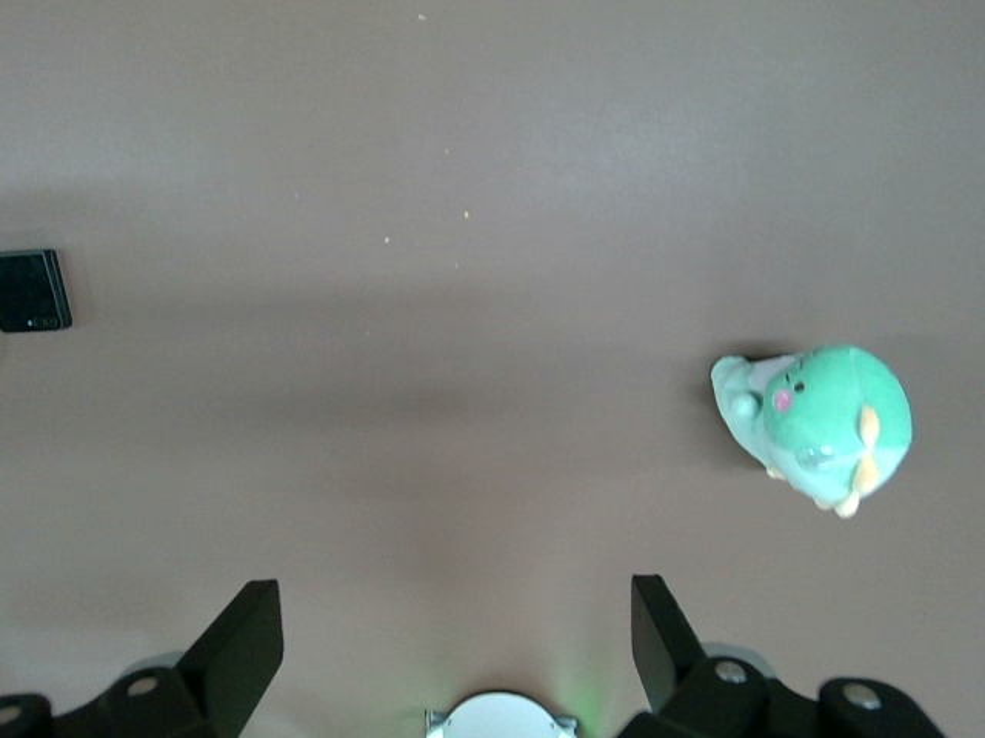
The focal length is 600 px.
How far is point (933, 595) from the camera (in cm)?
65.5
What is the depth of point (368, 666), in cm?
72.7
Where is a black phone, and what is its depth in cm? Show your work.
Location: (33, 288)
Endpoints: (36, 251), (36, 331)
Size in pixels = 331 - 251 = 80 px
True size ≈ 8.4 cm
Depth = focal length × true size / size in pixels = 600 × 8.4 / 80 = 63.0 cm
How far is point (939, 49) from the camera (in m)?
0.52
